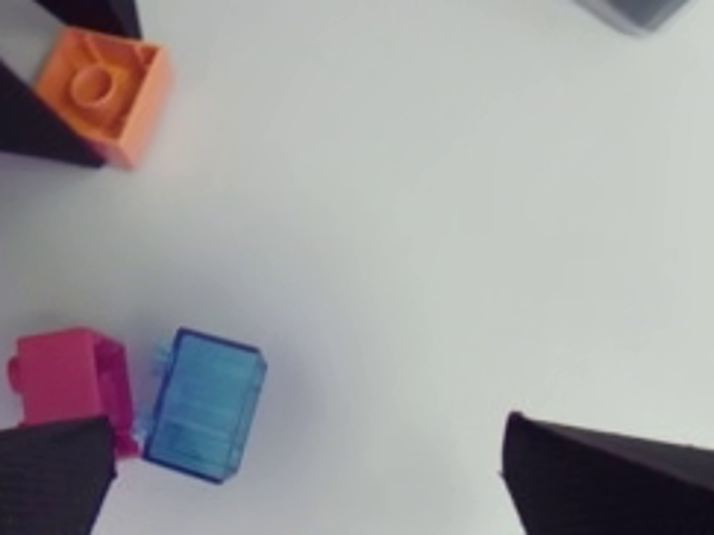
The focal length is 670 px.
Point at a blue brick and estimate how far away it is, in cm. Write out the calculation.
Position in the image: (204, 410)
Edges: (184, 471), (223, 339)
Span in the image = √((223 - 184)² + (471 - 339)²) = 138 px
Real span ≈ 3.1 cm
Distance from the camera = focal length × real span / span in the image = 670 × 3.1 / 138 = 15.1 cm
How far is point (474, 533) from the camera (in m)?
0.165
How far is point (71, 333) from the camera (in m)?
0.146
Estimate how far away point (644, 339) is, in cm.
17.9
